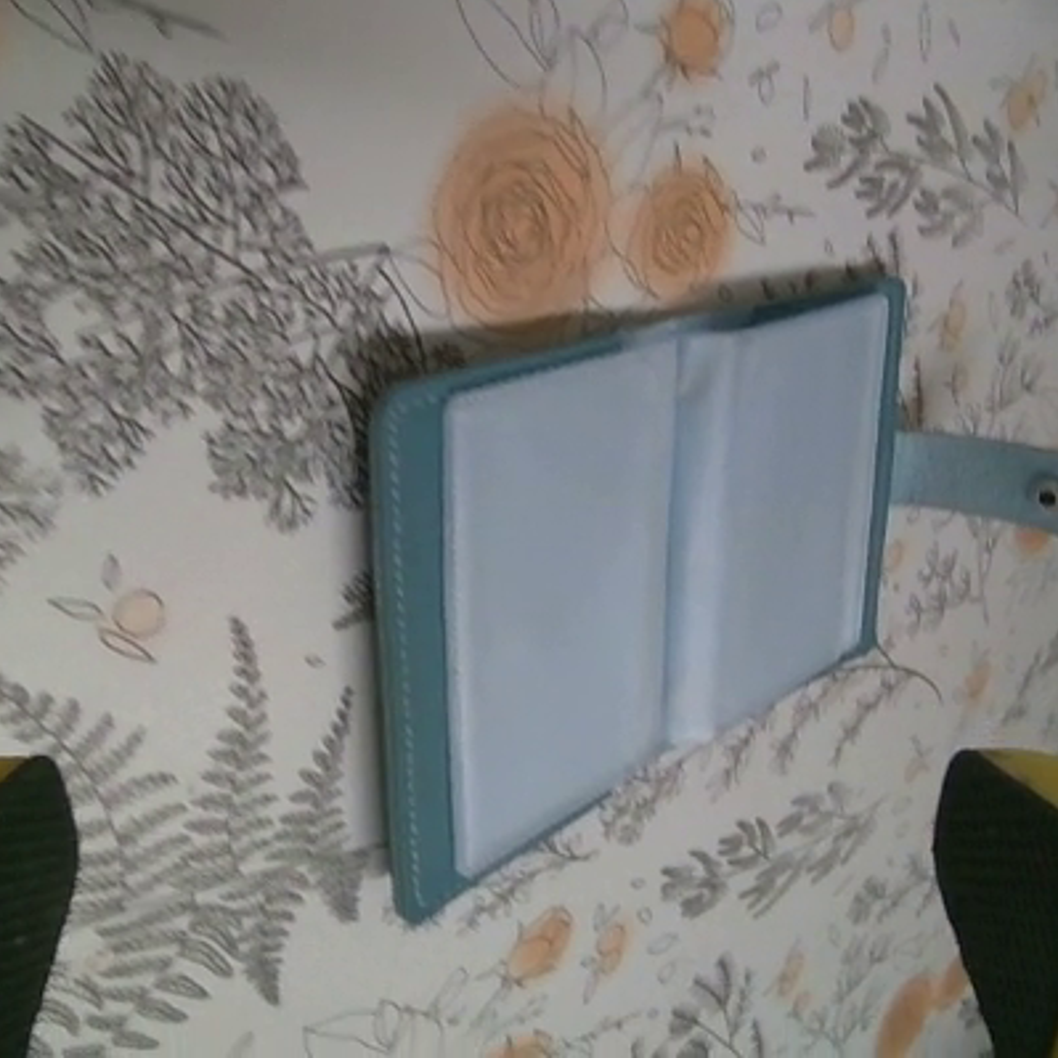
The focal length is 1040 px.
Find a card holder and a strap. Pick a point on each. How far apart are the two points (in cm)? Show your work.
Card holder: pixel (629, 526), depth ≈ 20.6 cm
Strap: pixel (1024, 486), depth ≈ 26.0 cm
Difference in the image plane ≈ 10.8 cm
Depth difference = 26.0 - 20.6 = 5.4 cm
Straight-line distance = sqrt(difference in the image plane^2 + depth difference^2) = sqrt(10.8^2 + 5.4^2) = 12.1 cm
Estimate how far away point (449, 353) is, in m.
0.18
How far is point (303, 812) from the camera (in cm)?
18.2
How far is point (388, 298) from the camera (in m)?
0.17
